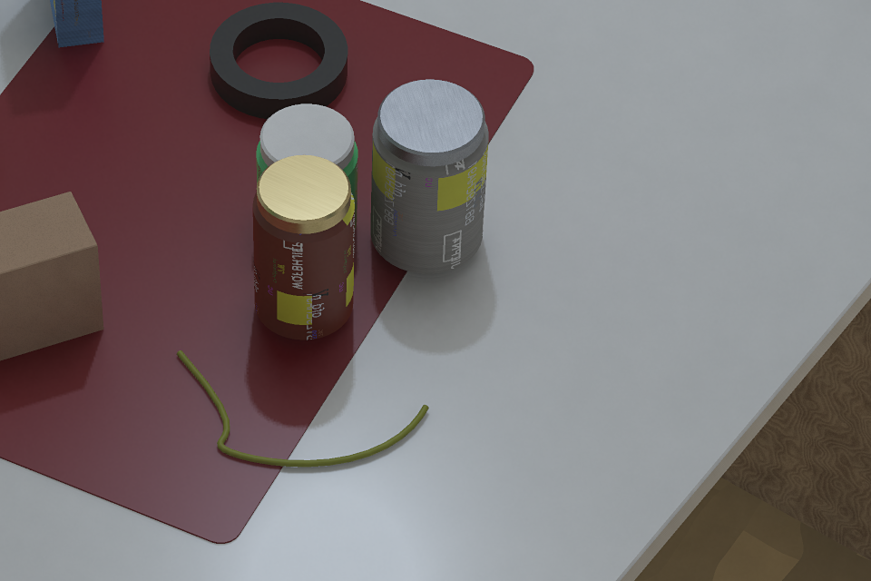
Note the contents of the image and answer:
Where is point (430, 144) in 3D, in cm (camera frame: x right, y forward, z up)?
(-0.4, 241.9, 11.0)

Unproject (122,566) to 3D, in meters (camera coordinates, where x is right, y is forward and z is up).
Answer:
(-0.227, 2.323, -0.200)

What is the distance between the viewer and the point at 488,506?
236.9 centimetres

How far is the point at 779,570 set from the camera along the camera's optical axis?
3499 mm

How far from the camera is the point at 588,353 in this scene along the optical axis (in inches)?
97.23

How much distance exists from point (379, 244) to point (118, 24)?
0.342m

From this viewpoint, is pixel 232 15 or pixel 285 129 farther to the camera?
pixel 232 15

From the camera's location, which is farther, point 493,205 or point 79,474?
point 493,205

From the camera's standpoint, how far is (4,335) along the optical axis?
2425 millimetres

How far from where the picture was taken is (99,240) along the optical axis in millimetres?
2530

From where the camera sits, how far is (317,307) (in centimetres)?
243.4

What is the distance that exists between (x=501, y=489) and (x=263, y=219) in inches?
10.57

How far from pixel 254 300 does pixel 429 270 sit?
5.51 inches

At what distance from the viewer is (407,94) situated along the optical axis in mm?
2454

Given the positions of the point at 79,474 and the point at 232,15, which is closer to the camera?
the point at 79,474

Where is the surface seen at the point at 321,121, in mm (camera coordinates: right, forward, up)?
(-88, 2483, 131)

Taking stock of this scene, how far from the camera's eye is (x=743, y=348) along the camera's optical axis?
2.478 m

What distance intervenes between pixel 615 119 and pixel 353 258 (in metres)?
0.314

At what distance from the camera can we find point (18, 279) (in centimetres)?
238.6

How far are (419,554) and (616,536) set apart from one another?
146 millimetres

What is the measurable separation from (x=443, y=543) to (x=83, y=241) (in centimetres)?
35.3
